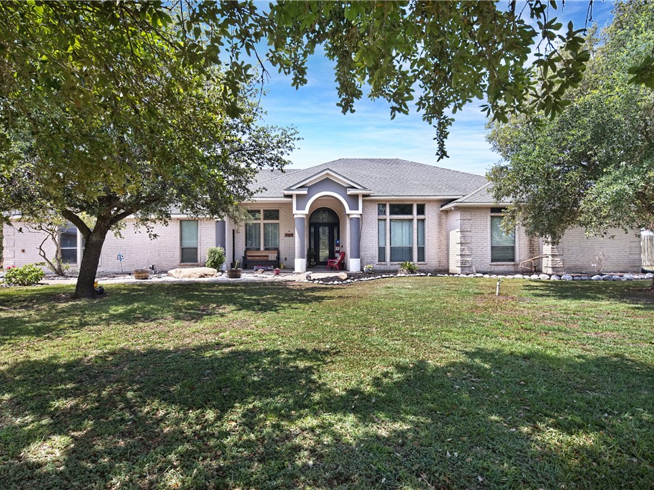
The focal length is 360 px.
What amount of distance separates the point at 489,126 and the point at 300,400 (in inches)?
547

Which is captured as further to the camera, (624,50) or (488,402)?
(624,50)

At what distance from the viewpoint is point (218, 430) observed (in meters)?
3.25

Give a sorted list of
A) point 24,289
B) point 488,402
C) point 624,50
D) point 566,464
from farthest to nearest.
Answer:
point 24,289, point 624,50, point 488,402, point 566,464

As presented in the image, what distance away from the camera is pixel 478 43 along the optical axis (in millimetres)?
3905

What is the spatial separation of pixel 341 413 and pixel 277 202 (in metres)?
16.6

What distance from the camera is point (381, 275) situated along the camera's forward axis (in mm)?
16820

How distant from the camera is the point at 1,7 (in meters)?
3.49

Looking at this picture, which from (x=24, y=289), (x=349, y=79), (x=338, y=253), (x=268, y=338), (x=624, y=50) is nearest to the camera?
(x=349, y=79)

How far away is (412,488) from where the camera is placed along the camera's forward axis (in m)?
2.52

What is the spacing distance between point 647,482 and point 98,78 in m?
6.23

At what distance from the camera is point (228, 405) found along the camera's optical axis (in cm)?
372

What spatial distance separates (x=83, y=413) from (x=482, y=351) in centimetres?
515

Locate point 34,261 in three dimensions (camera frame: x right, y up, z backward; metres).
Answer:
(-15.14, -0.88, -18.51)

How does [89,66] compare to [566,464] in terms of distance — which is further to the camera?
[89,66]

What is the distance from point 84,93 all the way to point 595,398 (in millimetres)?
6356

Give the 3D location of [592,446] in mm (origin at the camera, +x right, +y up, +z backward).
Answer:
(2158, -1640, -3002)

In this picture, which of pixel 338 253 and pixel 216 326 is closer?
pixel 216 326

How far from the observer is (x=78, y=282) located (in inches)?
441

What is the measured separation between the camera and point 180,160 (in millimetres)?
5312

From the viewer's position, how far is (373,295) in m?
11.2

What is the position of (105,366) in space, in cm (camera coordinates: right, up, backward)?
(-304, -167, -492)

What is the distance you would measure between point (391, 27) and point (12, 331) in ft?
27.6
